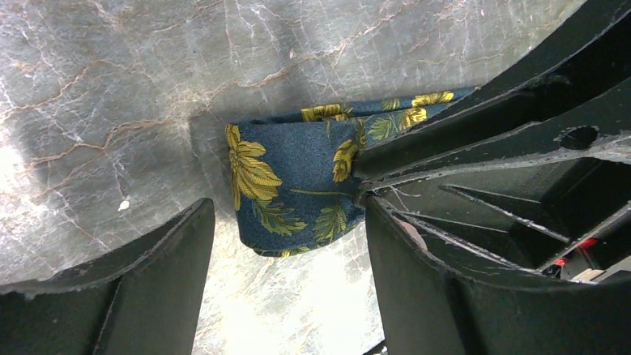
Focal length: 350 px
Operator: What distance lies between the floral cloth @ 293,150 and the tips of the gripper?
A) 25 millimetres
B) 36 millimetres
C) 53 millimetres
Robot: A
